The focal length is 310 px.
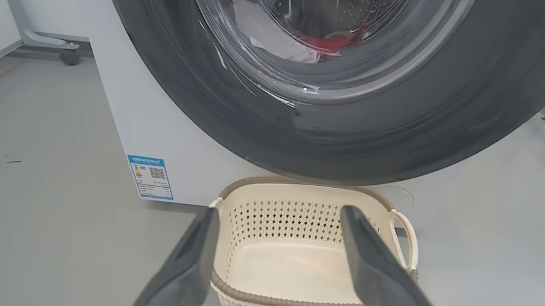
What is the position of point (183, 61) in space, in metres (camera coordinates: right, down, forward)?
(-0.088, -0.092, 0.313)

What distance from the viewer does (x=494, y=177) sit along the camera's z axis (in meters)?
0.684

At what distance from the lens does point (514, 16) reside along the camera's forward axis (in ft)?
0.883

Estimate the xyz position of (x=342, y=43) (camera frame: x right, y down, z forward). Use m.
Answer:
(0.087, -0.134, 0.381)

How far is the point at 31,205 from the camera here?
492mm

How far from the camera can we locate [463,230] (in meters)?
0.560

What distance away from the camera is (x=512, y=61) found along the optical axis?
0.279m

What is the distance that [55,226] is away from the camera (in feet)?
1.542

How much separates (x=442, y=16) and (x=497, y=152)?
1.986 feet

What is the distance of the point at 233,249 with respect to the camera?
0.442 m

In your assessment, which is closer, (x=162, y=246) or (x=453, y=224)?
(x=162, y=246)

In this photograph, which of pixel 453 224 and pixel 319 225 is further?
pixel 453 224

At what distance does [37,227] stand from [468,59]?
609mm

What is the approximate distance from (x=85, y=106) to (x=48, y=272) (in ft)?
1.310

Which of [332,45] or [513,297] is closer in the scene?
[332,45]

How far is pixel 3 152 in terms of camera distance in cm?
56.9

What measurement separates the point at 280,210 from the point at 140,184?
0.220 metres

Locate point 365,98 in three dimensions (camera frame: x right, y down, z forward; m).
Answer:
(0.103, -0.060, 0.340)

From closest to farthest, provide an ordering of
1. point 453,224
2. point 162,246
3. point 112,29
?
point 112,29
point 162,246
point 453,224

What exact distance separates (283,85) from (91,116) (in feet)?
1.694

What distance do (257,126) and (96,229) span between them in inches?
12.73

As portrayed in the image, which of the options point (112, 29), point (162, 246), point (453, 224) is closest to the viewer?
point (112, 29)

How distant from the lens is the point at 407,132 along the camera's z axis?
0.336 m
